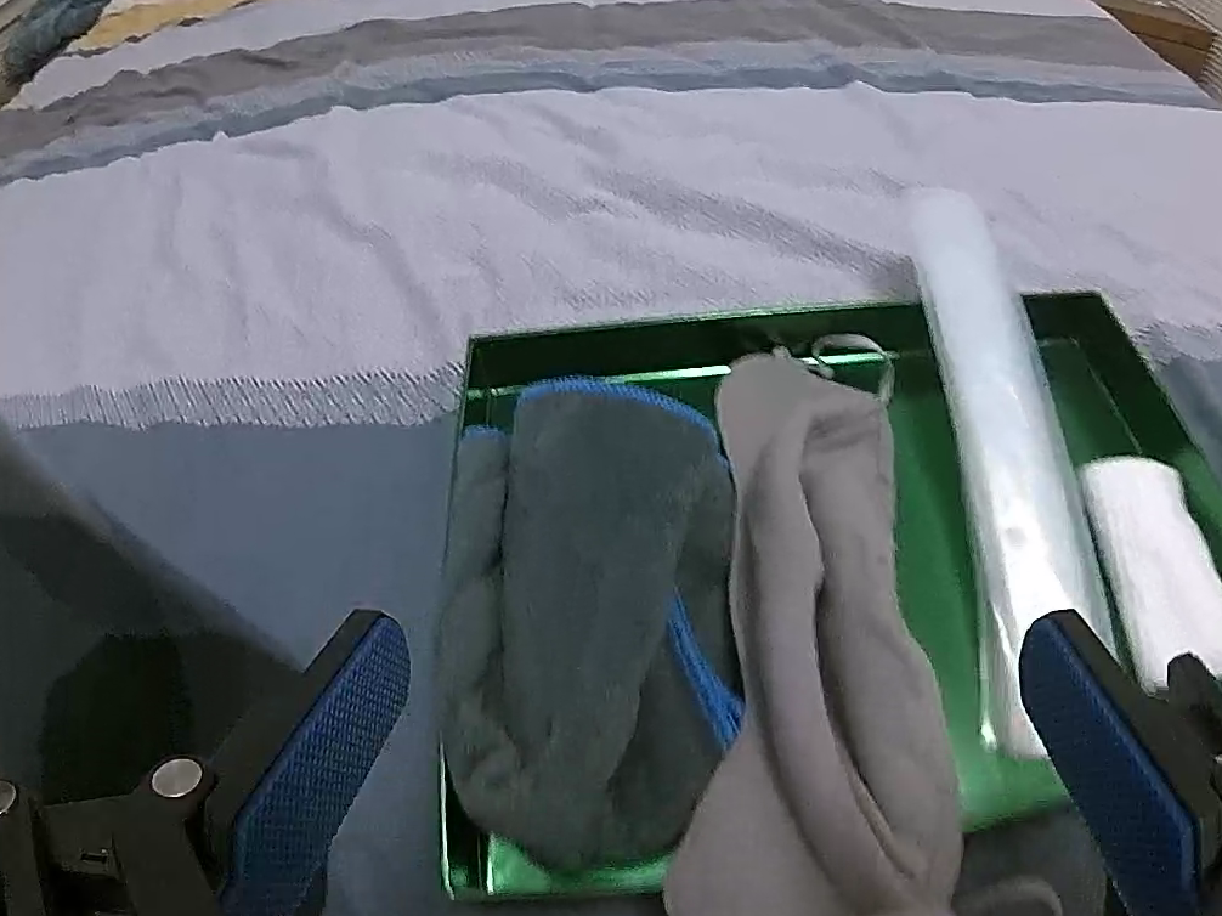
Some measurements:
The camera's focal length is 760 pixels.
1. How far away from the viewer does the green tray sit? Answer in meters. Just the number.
0.340
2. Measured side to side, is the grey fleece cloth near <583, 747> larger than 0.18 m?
No.
